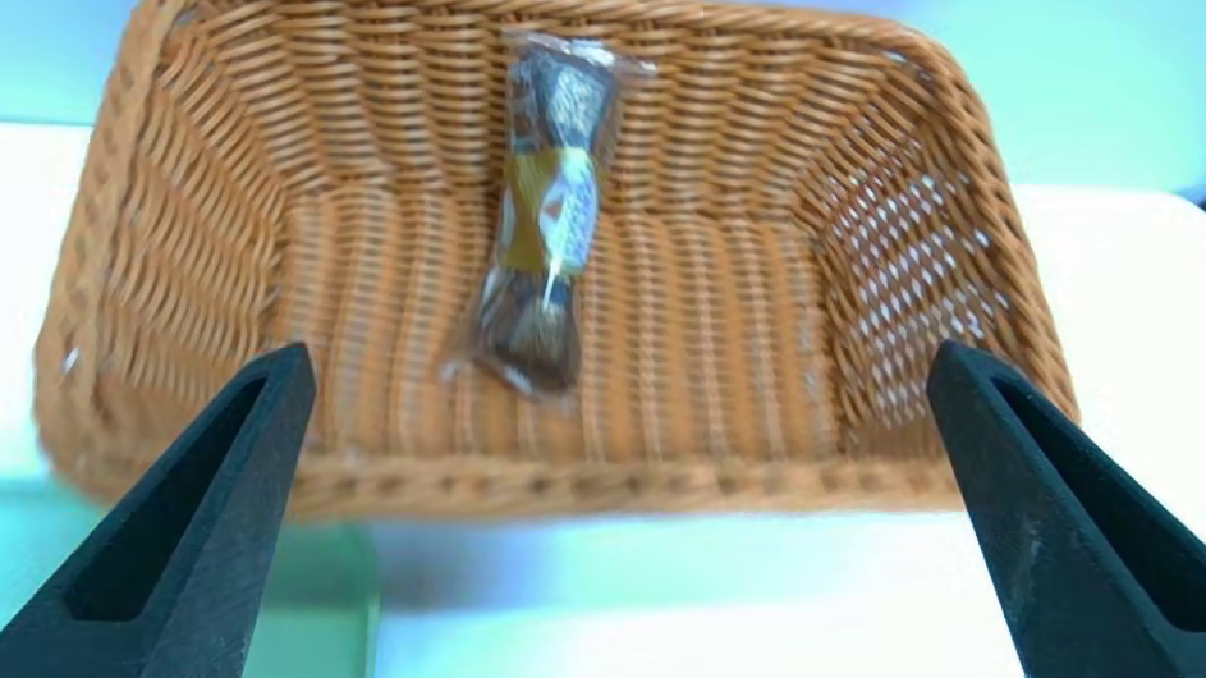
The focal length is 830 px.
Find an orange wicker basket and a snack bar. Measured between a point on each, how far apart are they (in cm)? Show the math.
Orange wicker basket: at (233, 196), depth ≈ 30.6 cm
Snack bar: at (546, 220), depth ≈ 28.4 cm
Gap across the image ≈ 11.7 cm
Depth gap = 30.6 - 28.4 = 2.2 cm
Total distance = √(gap across the image² + depth gap²) = √(11.7² + 2.2²) = 11.9 cm
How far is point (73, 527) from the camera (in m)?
0.28
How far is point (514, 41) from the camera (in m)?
0.30
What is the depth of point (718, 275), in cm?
34.5
